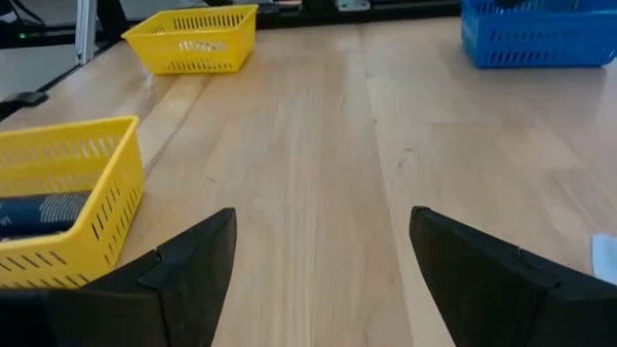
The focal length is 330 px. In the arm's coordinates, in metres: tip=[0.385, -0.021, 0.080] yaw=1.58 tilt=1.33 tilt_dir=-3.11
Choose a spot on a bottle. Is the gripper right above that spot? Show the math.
Bottle: at (34, 215)
Going straight down, the gripper lands at: (328, 346)
Error right in the picture ≈ -0.180 m
Error up in the picture ≈ 0.075 m
Picture right, in the arm's axes = (cos(yaw), sin(yaw)) = (cos(1.58), sin(1.58)) = (-0.009, 1.000)
Picture up, in the arm's axes = (-sin(yaw), cos(yaw)) = (-1.000, -0.009)
Move = error right · picture right + error up · picture up = -0.180 · (-0.009, 1.000) + 0.075 · (-1.000, -0.009) = (-0.073, -0.181) m
New position = tip + move = (0.385, -0.021) + (-0.073, -0.181) = (0.312, -0.202) m
Length of the move = √((-0.073)² + (-0.181)²) = 0.195 m
Lined up (within 0.02 m)? 0.195 ≥ 0.02, so no
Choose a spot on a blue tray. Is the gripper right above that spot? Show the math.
Blue tray: at (556, 32)
Going straight down, the gripper lands at: (328, 346)
Error right in the picture ≈ 0.248 m
Error up in the picture ≈ 0.259 m
Picture right, in the arm's axes = (cos(yaw), sin(yaw)) = (cos(1.58), sin(1.58)) = (-0.009, 1.000)
Picture up, in the arm's axes = (-sin(yaw), cos(yaw)) = (-1.000, -0.009)
Move = error right · picture right + error up · picture up = 0.248 · (-0.009, 1.000) + 0.259 · (-1.000, -0.009) = (-0.261, 0.246) m
New position = tip + move = (0.385, -0.021) + (-0.261, 0.246) = (0.124, 0.225) m
Length of the move = √((-0.261)² + 0.246²) = 0.359 m
Lined up (within 0.02 m)? 0.359 ≥ 0.02, so no
